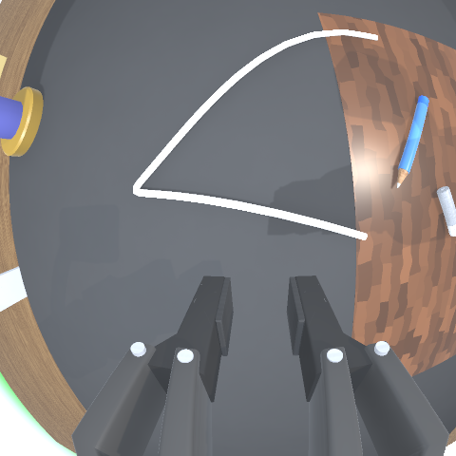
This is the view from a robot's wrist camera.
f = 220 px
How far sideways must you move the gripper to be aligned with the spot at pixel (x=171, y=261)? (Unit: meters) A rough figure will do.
Just about 0.07m left.
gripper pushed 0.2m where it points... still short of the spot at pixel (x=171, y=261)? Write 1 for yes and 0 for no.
0
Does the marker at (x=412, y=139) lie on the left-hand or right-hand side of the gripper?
Right for the marker at (x=412, y=139).
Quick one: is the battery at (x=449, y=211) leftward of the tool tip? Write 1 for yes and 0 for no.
0
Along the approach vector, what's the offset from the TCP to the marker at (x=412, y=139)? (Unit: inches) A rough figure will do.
3in more.
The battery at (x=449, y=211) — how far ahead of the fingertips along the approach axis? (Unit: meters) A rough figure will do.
Roughly 0.07m ahead of the tips.
